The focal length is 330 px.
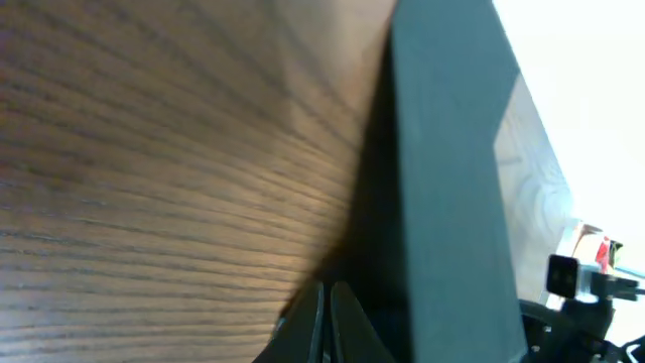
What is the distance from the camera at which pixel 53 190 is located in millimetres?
93

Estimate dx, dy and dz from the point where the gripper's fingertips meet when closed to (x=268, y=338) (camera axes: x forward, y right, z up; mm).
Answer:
(75, -28, -48)

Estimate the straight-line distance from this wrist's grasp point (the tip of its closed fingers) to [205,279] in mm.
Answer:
63

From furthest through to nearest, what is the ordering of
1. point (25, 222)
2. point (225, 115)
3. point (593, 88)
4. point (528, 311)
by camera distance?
point (593, 88), point (528, 311), point (225, 115), point (25, 222)

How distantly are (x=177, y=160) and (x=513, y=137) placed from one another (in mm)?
366

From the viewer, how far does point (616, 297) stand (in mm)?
309

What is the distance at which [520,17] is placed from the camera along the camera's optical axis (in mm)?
290

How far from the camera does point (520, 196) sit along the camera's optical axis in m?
0.451

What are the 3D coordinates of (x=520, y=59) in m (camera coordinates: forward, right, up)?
(0.324, 0.196, 0.122)

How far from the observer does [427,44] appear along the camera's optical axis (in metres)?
0.203

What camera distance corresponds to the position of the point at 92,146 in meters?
0.097

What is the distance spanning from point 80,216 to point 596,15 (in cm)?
38.7

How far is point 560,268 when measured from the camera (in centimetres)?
33.1

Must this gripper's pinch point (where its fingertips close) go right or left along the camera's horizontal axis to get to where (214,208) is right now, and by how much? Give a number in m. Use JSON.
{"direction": "left", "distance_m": 0.043}

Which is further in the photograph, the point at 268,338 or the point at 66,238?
the point at 268,338

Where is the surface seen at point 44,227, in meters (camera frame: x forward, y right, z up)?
(0.094, -0.081, -0.013)

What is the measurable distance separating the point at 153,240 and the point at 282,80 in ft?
0.263

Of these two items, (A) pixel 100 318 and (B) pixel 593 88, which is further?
(B) pixel 593 88

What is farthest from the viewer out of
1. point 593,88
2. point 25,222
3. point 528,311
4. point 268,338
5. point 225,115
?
point 593,88

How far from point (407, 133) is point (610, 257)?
1.444 meters

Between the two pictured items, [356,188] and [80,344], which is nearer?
[80,344]

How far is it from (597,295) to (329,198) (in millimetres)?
305

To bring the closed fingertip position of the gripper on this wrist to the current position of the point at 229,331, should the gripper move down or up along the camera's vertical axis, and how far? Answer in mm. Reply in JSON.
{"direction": "down", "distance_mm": 35}

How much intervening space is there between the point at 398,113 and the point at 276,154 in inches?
3.56

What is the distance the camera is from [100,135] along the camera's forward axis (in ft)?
0.321

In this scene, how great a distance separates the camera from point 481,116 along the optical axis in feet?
0.932

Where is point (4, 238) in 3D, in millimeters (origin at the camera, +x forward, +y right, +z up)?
(88, -87, -15)
